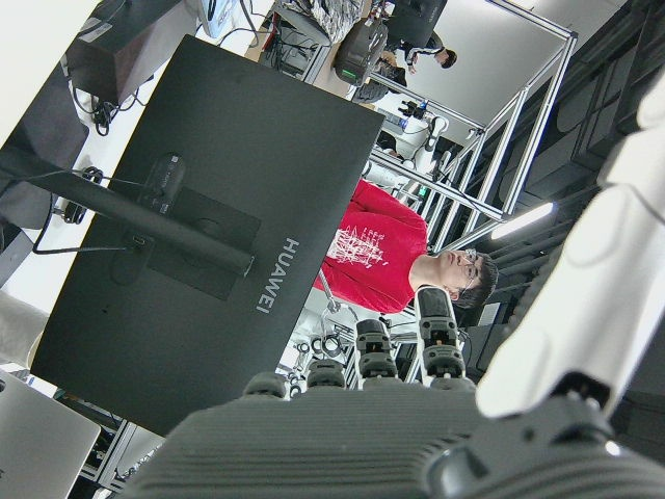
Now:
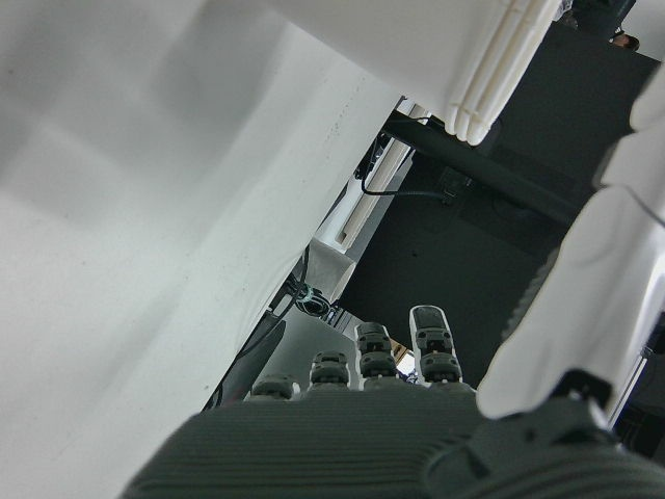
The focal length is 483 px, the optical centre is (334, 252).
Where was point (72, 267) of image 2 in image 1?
out of view
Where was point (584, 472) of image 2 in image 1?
on the gripper
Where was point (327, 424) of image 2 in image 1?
on the gripper
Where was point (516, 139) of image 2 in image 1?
[200, 180]
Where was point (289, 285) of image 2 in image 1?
out of view
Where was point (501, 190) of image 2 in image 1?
[165, 242]
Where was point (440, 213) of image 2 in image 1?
[128, 264]
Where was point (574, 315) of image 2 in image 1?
moved
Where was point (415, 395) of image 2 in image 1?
on the gripper
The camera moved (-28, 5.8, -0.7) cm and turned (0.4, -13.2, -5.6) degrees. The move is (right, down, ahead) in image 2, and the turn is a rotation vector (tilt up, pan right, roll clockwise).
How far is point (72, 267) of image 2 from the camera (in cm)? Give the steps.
Match in image 1: out of view, so can't triangulate
Estimated depth ~ 20.2 cm
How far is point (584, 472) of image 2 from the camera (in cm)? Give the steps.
Match in image 1: it moves with the camera, so can't triangulate
Estimated depth ~ 7.0 cm
